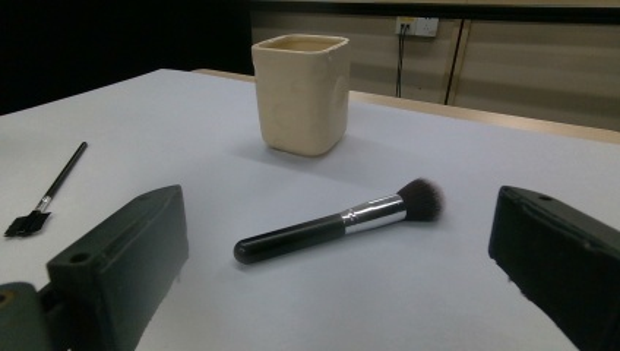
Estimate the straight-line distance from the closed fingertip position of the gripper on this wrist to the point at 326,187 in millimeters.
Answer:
180

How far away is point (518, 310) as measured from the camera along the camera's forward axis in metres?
0.183

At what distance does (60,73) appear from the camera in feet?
3.181

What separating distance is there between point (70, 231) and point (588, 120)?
1582mm

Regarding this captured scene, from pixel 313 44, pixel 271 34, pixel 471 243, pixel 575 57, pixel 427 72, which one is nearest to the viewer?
pixel 471 243

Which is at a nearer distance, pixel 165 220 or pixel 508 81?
pixel 165 220

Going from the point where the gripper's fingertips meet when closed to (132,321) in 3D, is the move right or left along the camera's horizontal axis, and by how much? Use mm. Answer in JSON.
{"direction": "left", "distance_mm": 47}

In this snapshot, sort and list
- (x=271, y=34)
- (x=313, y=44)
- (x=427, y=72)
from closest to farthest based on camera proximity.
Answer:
1. (x=313, y=44)
2. (x=427, y=72)
3. (x=271, y=34)

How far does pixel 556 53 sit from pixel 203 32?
135.6cm

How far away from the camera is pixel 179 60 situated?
127.5 centimetres

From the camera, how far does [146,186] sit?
302 mm

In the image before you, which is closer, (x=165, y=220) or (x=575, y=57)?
(x=165, y=220)

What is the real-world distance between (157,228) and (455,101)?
1.550m

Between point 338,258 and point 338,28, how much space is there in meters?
1.464

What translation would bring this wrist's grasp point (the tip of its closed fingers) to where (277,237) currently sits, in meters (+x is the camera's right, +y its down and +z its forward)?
(-0.031, 0.035, 0.109)

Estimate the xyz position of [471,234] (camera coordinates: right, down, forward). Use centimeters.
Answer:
(12.1, 4.4, 23.5)

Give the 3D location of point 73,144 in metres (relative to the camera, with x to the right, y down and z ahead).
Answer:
(-0.285, -0.038, 0.382)

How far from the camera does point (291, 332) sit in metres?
0.177

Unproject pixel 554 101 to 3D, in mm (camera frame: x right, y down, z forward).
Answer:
(956, -287, 1220)

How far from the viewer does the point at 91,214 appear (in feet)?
0.884

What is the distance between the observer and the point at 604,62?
1.092 m

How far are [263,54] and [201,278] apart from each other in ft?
0.659

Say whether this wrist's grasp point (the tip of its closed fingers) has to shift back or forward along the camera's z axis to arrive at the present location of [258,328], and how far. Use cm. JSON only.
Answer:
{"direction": "forward", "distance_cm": 6.8}

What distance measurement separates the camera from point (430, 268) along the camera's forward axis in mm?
211

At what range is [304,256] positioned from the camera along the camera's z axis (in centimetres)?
22.3

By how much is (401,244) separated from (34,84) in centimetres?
116.5

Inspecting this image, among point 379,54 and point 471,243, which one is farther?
point 379,54
